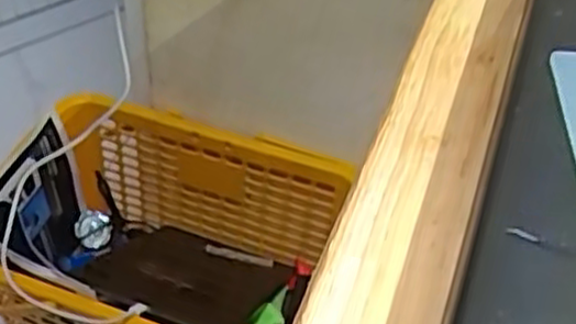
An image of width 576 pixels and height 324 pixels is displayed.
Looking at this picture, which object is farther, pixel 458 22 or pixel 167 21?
pixel 167 21

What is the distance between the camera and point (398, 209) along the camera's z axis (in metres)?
0.290

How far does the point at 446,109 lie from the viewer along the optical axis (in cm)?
32.2

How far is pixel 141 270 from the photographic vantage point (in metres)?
0.906

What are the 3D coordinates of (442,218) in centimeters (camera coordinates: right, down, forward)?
(5.3, 2.0, 28.8)

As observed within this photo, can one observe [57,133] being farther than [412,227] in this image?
Yes

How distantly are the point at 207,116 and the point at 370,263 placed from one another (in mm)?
575

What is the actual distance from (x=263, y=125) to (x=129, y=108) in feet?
0.467

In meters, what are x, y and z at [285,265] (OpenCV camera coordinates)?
(-0.003, 0.113, 0.894)

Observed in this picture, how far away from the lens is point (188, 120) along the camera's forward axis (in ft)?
2.691

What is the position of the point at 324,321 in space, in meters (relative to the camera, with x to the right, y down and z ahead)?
(0.012, 0.050, 0.257)

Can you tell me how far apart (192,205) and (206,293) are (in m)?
0.099

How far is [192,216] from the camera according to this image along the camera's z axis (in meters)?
0.914

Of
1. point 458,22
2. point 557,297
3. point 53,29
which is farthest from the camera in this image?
point 53,29

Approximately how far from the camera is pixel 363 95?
2.342 feet

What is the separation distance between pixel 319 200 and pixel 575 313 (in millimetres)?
596

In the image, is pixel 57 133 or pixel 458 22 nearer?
pixel 458 22

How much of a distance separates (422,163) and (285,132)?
0.500m

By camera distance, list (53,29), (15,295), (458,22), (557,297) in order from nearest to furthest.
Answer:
(557,297), (458,22), (15,295), (53,29)

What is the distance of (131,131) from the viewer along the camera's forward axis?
2.806 feet

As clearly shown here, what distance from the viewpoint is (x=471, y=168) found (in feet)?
0.988

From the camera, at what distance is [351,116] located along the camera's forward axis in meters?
0.746

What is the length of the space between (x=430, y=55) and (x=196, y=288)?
1.997 ft
